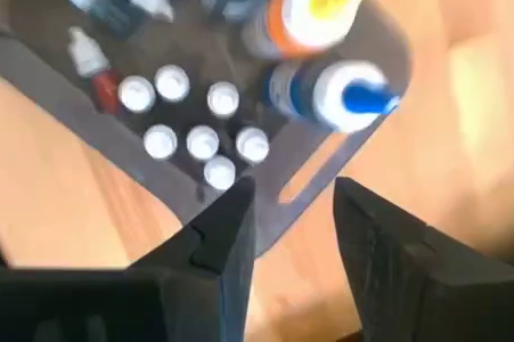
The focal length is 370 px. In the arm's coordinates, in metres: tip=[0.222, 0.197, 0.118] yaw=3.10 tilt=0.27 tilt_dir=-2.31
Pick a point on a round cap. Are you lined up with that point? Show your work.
Round cap: at (202, 140)
Going straight down, the gripper lands at: (236, 136)
Error right in the picture ≈ -0.021 m
Error up in the picture ≈ -0.002 m
Picture right, in the arm's axes = (cos(yaw), sin(yaw)) = (cos(3.10), sin(3.10)) = (-0.999, 0.042)
Picture up, in the arm's axes = (-sin(yaw), cos(yaw)) = (-0.042, -0.999)
Move = error right × picture right + error up × picture up = -0.021 × (-0.999, 0.042) + (-0.002) × (-0.042, -0.999) = (0.021, 0.001) m
New position = tip + move = (0.222, 0.197) + (0.021, 0.001) = (0.243, 0.198) m
Distance to move = √(0.021² + 0.001²) = 0.021 m
Lined up (within 0.02 m)? 0.021 ≥ 0.02, so no
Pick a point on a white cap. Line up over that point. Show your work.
White cap: at (220, 170)
Going straight down, the gripper lands at: (236, 136)
Error right in the picture ≈ -0.010 m
Error up in the picture ≈ -0.020 m
Picture right, in the arm's axes = (cos(yaw), sin(yaw)) = (cos(3.10), sin(3.10)) = (-0.999, 0.042)
Picture up, in the arm's axes = (-sin(yaw), cos(yaw)) = (-0.042, -0.999)
Move = error right × picture right + error up × picture up = -0.010 × (-0.999, 0.042) + (-0.020) × (-0.042, -0.999) = (0.011, 0.020) m
New position = tip + move = (0.222, 0.197) + (0.011, 0.020) = (0.233, 0.217) m
Distance to move = √(0.011² + 0.020²) = 0.023 m
Already lined up (within 0.02 m)? 0.023 ≥ 0.02, so no
